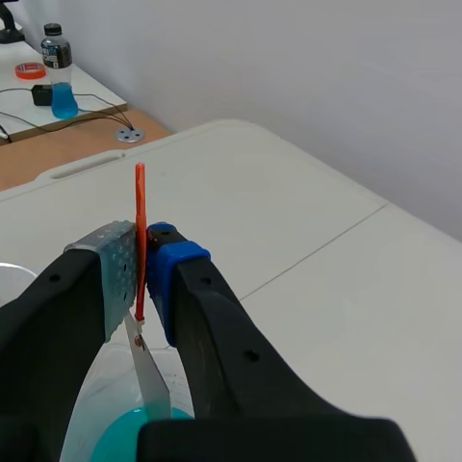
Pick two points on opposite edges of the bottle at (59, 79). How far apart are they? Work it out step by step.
Physical size: about 21.9 cm
Edge pixels: (52, 23), (64, 117)
Size in pixels = sqrt((64 - 52)^2 + (117 - 23)^2) = 95 px
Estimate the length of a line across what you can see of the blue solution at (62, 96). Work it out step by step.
Physical size: about 8.4 cm
Edge pixels: (60, 83), (66, 117)
Size in pixels = sqrt((66 - 60)^2 + (117 - 83)^2) = 35 px
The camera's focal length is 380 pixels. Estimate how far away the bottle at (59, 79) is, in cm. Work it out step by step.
Distance = focal length * physical size / size in pixels = 380 * 21.9 / 95 = 87.6 cm
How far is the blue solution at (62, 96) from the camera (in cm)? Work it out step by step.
Distance = focal length * physical size / size in pixels = 380 * 8.4 / 35 = 91.2 cm
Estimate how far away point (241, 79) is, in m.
0.734
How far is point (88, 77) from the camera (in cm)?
115.7
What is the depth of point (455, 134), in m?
0.489
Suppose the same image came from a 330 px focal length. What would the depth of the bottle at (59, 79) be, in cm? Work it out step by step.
Distance = focal length * physical size / size in pixels = 330 * 21.9 / 95 = 76.1 cm
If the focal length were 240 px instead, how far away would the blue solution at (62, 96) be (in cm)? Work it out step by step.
Distance = focal length * physical size / size in pixels = 240 * 8.4 / 35 = 57.6 cm
